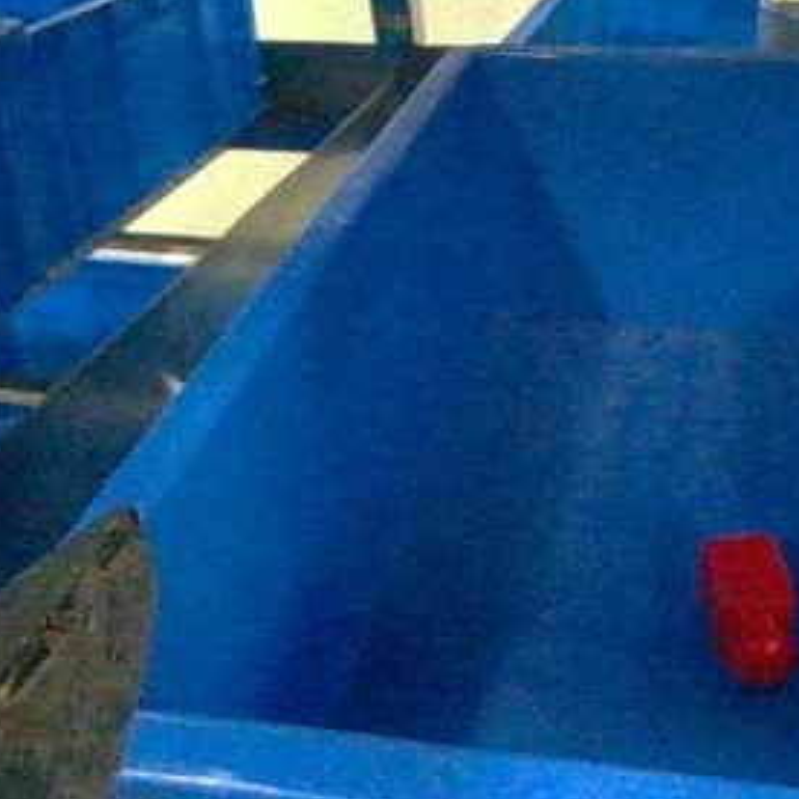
- Bucketing x into two bins where bin 0 is the left half, which does the red block at column 751, row 600 fall in, column 0 or column 1?
- column 1
- Hooking the red block at column 751, row 600 and towing it leftward across the picture would take it which way, toward the centre or away from the centre?
- toward the centre
